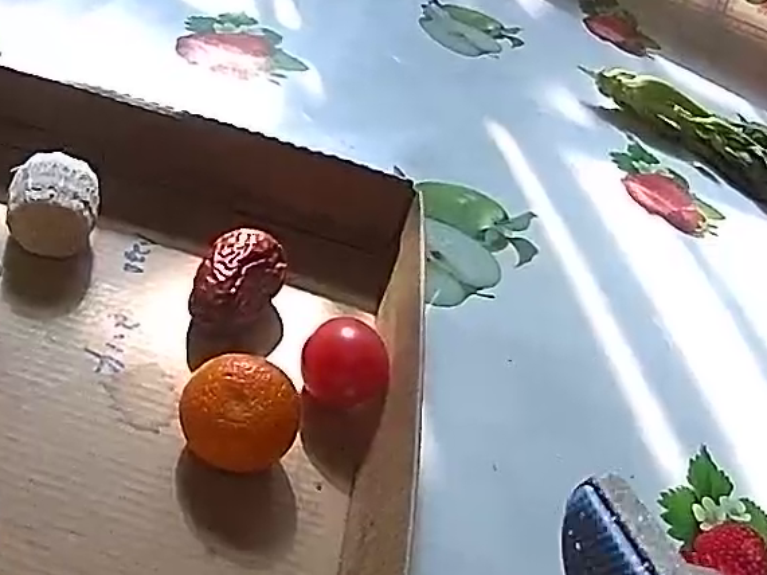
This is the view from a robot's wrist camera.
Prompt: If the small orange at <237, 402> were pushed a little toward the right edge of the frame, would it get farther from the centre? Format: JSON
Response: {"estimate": "no"}

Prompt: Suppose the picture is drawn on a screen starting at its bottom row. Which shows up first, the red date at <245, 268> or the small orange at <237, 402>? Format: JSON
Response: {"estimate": "the small orange"}

